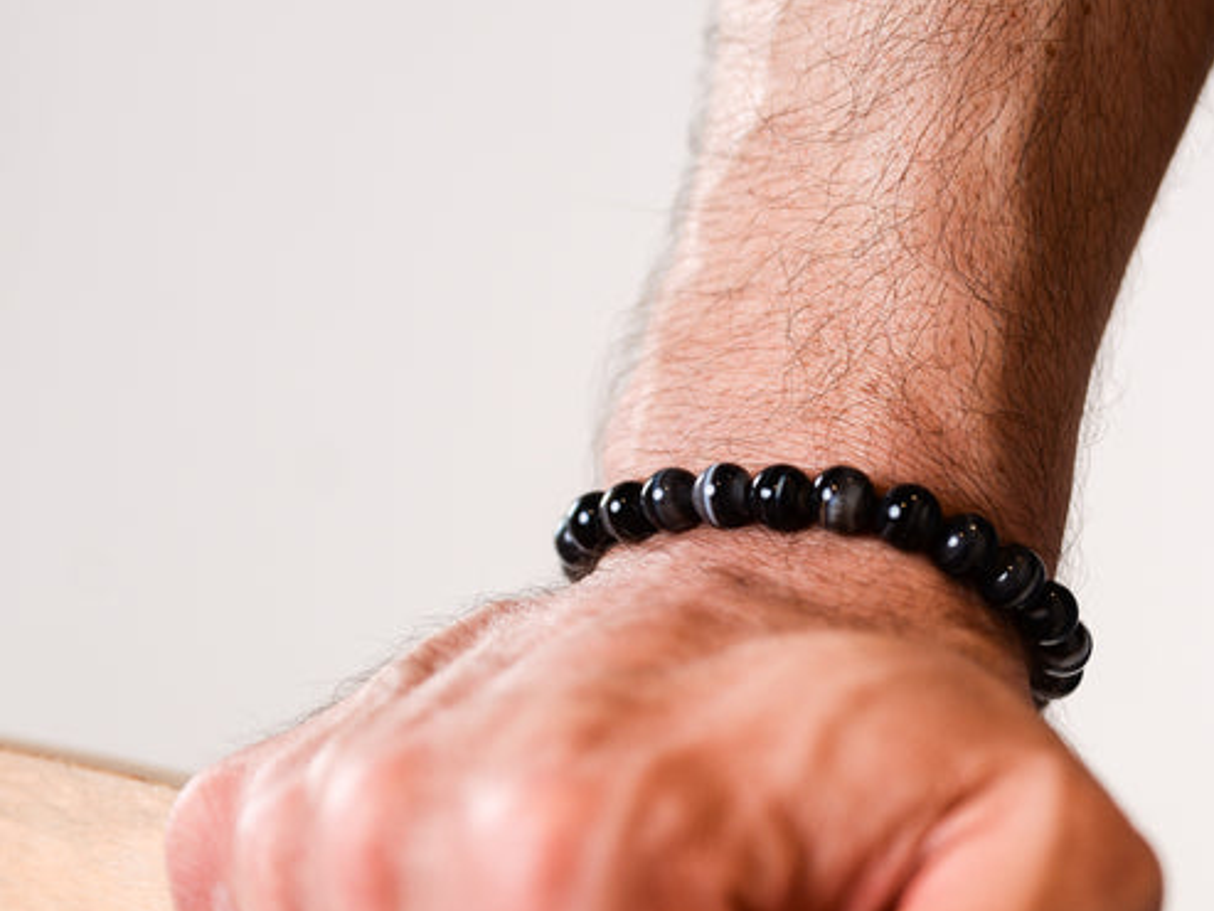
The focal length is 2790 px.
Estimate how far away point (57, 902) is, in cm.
38.9
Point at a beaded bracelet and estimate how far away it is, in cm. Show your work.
Location: (845, 518)
Endpoints: (579, 498), (1077, 606)
Size in the image = √((1077 − 579)² + (606 − 498)²) = 510 px
Real size ≈ 7.0 cm
Distance = focal length × real size ÷ size in the image = 2790 × 7.0 ÷ 510 = 38.3 cm
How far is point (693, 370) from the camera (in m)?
0.428
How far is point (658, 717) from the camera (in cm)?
29.6
